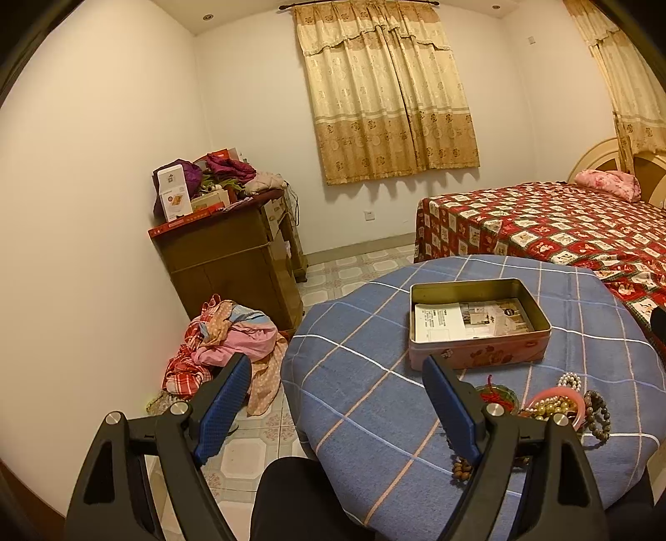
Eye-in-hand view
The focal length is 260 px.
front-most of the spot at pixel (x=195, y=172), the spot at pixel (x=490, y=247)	The spot at pixel (x=490, y=247)
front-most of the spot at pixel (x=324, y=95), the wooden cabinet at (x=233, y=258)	The wooden cabinet at (x=233, y=258)
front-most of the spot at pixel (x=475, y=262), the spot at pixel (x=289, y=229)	The spot at pixel (x=475, y=262)
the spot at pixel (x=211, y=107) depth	1.69 m
